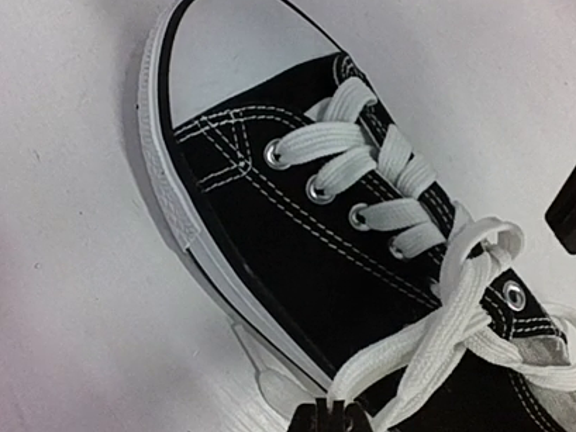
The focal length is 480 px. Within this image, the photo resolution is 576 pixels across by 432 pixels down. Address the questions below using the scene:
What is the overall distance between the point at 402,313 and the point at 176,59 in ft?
0.367

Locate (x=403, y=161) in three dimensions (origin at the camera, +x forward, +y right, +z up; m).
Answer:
(0.144, 0.035, 0.017)

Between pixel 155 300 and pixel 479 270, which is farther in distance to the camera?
pixel 155 300

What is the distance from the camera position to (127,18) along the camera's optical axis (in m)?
0.192

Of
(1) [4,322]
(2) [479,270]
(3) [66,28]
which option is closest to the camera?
(2) [479,270]

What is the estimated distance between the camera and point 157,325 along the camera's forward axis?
0.157 metres

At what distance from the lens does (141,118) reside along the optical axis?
0.162m

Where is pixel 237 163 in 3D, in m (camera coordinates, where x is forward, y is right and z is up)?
(0.148, -0.016, 0.016)

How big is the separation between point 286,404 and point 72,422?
0.073 meters

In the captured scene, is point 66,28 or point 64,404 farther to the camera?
point 66,28

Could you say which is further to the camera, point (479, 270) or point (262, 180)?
point (262, 180)

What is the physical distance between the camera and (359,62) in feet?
0.732

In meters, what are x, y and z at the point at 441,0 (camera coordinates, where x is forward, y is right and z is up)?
(0.263, 0.093, 0.132)

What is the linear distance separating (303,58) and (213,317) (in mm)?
95

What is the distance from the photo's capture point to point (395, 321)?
0.149 meters

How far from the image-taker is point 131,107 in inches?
7.07

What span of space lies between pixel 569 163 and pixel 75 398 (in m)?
0.277

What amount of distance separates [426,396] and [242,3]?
0.142 m

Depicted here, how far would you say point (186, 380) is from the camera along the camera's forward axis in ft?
0.506

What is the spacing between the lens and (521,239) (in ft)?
0.429

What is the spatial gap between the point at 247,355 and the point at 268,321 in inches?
0.86

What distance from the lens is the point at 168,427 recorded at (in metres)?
0.147

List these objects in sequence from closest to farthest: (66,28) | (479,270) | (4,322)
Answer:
(479,270)
(4,322)
(66,28)
